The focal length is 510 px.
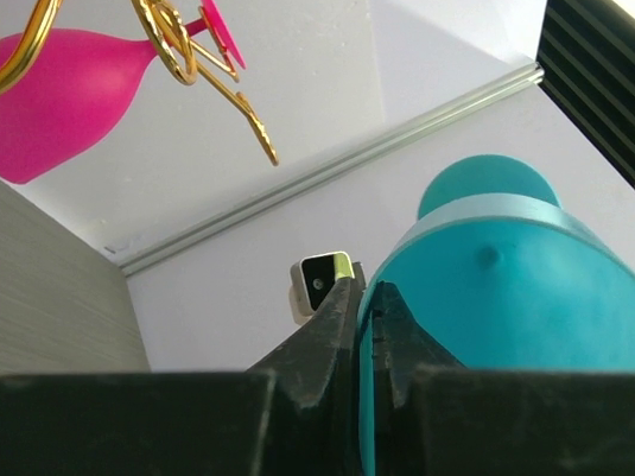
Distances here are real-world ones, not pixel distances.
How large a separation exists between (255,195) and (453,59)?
1.496ft

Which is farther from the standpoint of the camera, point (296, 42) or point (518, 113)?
point (518, 113)

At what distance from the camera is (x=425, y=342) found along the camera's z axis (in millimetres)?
96

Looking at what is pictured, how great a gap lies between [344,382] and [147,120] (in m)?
0.765

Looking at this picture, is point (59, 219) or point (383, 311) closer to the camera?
point (383, 311)

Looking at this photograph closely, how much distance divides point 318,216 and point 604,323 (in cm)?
87.9

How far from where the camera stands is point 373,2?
0.770 metres

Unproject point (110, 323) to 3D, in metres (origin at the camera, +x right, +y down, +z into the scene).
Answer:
(-0.319, 0.133, 0.837)

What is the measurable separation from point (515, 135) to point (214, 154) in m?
0.584

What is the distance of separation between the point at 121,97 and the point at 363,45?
56.8 cm

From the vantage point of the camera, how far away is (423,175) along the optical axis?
3.262 ft

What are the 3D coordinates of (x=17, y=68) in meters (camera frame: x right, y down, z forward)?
(-0.142, -0.081, 0.259)

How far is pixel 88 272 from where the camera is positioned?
2.808ft

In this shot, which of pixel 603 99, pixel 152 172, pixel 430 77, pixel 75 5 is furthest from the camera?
pixel 603 99

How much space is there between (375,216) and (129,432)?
0.953m

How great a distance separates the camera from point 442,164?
0.996 m

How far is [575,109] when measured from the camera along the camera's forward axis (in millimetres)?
2571

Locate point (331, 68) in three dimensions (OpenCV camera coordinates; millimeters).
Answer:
(25, -279, 840)

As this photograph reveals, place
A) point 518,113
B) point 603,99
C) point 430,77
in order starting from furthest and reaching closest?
point 603,99 > point 518,113 > point 430,77

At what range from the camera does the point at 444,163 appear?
0.997 meters

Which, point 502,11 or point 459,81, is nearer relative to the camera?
point 502,11

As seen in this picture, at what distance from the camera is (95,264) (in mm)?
896

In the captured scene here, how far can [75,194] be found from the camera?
841 millimetres
